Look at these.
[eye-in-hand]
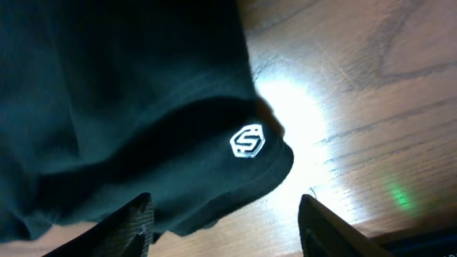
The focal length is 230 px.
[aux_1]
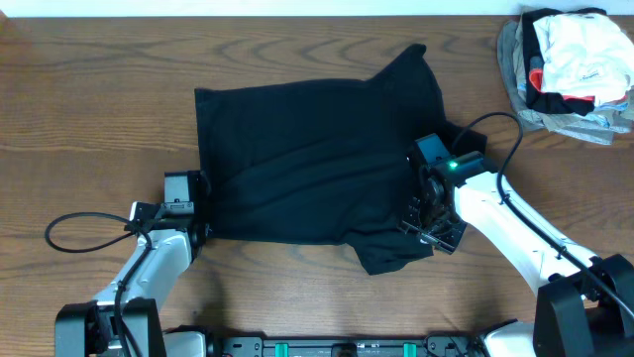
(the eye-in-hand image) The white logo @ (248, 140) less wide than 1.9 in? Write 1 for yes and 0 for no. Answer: 1
